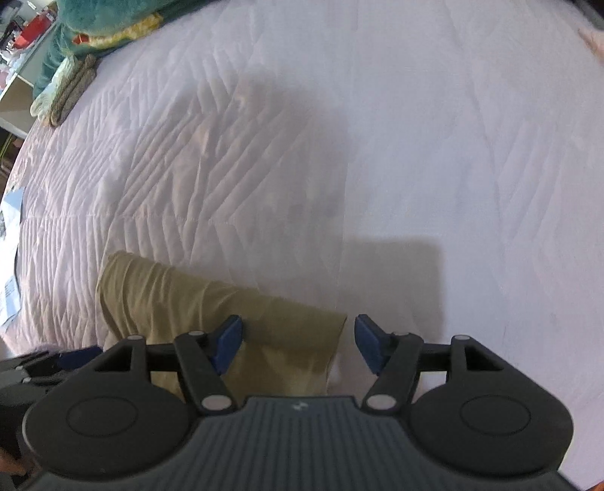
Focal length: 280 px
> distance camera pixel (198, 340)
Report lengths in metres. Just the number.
0.093
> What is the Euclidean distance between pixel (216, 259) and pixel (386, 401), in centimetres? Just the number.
20.6
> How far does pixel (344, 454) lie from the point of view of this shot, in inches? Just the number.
1.7
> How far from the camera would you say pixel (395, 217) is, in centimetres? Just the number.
21.0
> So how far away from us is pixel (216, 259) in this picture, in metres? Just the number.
0.236
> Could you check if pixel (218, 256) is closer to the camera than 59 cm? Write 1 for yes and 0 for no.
1
